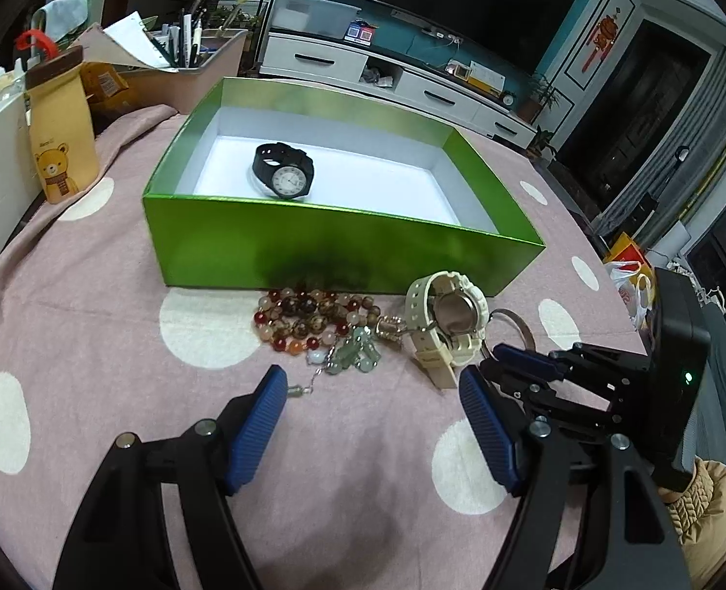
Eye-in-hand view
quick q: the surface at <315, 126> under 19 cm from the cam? Nope.
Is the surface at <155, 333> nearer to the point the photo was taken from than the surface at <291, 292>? Yep.
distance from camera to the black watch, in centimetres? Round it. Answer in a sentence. That's 22 cm.
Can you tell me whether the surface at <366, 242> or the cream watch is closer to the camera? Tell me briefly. Closer: the surface at <366, 242>
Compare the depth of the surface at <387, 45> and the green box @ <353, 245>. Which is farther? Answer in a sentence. The surface at <387, 45> lies farther out.
